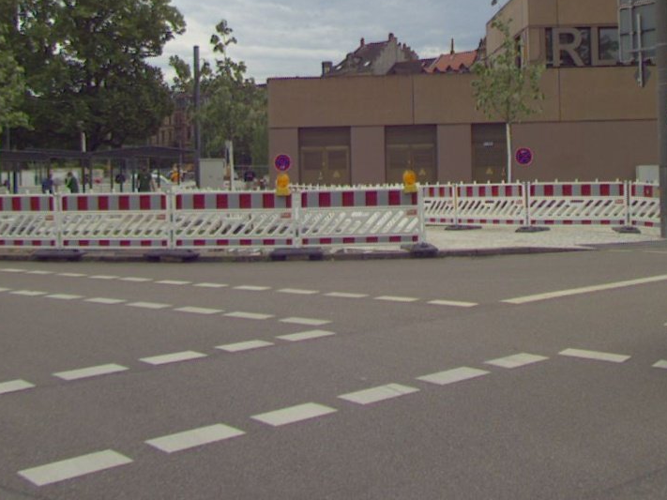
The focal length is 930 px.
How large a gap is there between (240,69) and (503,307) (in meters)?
17.3

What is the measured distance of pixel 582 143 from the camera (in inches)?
1259

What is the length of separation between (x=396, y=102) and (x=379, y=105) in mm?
586

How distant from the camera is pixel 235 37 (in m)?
24.9

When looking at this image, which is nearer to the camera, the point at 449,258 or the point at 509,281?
the point at 509,281

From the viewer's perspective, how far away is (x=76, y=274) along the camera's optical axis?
1327cm

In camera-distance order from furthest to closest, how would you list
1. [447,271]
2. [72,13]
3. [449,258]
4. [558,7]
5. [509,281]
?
[72,13]
[558,7]
[449,258]
[447,271]
[509,281]

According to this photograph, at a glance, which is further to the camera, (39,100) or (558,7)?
(39,100)

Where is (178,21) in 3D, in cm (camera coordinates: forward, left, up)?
(7473, 1275, 1807)

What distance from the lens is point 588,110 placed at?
31868 millimetres

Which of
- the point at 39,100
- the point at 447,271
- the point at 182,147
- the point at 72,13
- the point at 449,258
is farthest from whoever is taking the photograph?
the point at 39,100

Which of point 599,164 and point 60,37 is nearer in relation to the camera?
point 599,164

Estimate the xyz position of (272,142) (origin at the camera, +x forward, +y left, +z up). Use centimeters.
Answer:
(3199, 211, 360)

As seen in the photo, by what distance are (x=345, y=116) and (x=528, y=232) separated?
515 inches

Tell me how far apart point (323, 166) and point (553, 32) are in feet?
29.8

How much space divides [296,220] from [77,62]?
186ft

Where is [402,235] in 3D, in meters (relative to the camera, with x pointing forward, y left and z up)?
(15.97, -1.18, 0.25)

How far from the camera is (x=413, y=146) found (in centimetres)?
3228

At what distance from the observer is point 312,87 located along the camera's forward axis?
31.8 meters

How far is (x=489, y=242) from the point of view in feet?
56.3

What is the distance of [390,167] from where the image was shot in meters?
32.4

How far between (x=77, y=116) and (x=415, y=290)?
66.1m

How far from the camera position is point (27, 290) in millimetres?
11370
